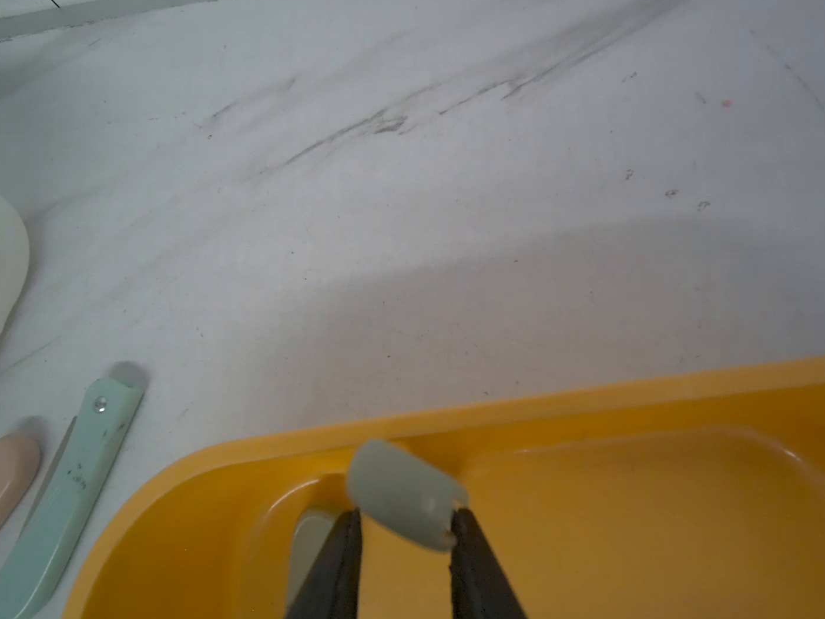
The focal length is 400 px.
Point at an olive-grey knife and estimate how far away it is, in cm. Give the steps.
Pixel: (393, 479)
Endpoints: (350, 464), (451, 520)
Size in pixels = √((451 - 350)² + (520 - 464)²) = 115 px
Real size ≈ 2.4 cm
Depth = focal length · real size / size in pixels = 400 · 2.4 / 115 = 8.3 cm
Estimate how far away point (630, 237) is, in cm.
16.4
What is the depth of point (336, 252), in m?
0.180
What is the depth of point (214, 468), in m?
0.099
